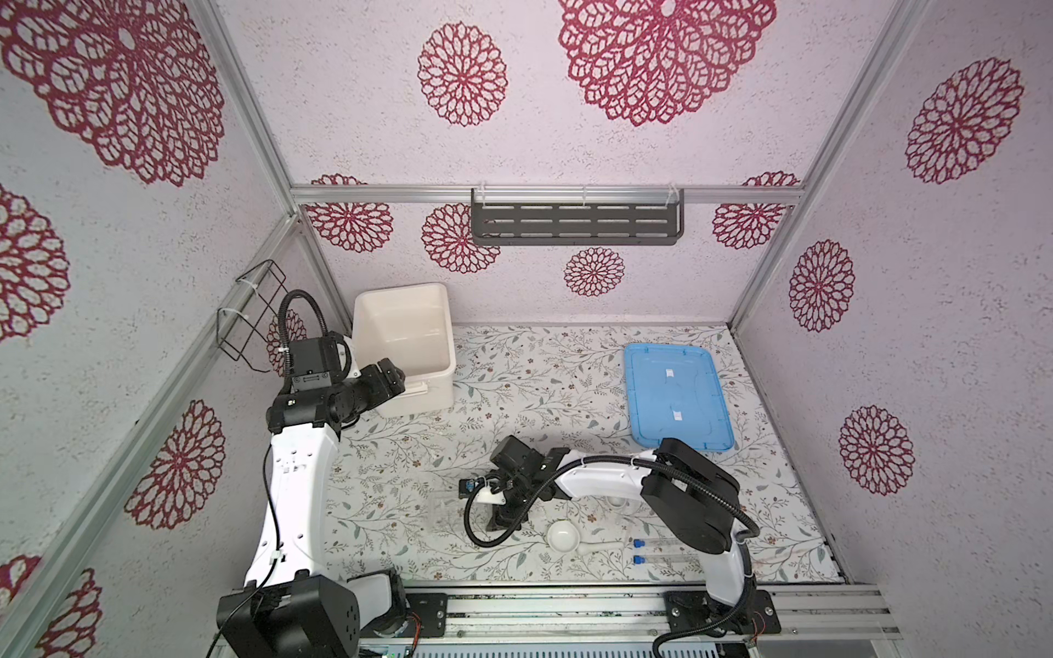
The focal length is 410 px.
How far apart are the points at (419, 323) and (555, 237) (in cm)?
45.4
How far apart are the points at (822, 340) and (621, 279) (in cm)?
50.8
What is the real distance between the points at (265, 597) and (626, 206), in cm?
97.0
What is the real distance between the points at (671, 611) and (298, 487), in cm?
68.3
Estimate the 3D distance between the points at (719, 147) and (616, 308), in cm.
48.8
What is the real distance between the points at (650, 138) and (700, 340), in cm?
58.8
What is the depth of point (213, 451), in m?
0.743
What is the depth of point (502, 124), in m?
0.849
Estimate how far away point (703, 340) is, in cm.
121.0
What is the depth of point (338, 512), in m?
0.886
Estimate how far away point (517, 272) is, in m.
1.148
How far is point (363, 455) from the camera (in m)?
0.970
